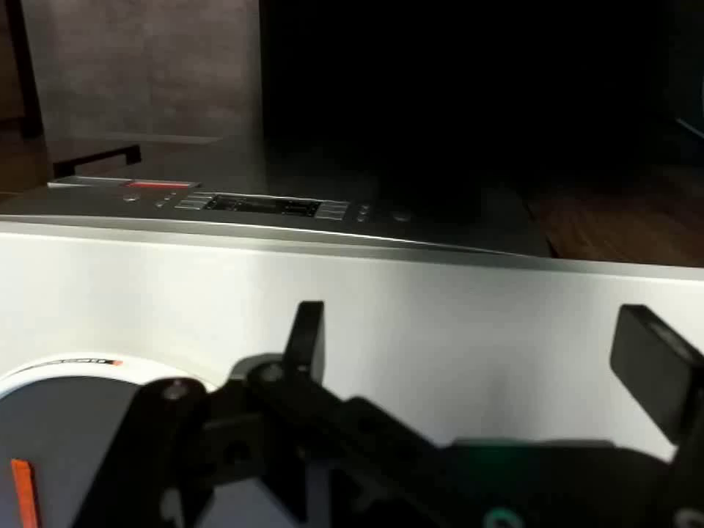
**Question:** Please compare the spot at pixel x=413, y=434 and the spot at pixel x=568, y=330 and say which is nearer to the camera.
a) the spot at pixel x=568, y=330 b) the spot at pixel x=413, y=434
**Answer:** b

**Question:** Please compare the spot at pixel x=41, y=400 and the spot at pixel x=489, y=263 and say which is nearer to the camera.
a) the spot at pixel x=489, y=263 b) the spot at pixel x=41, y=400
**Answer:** a

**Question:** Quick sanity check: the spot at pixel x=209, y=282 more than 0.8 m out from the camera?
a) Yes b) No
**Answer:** b

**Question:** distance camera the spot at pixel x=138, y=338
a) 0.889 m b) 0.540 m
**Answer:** b

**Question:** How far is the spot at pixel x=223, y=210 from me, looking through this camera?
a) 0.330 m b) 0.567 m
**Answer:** b

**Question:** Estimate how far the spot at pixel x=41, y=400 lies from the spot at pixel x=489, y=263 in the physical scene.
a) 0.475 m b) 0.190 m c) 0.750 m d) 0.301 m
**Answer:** a

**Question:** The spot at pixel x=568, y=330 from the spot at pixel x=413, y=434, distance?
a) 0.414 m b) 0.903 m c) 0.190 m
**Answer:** a

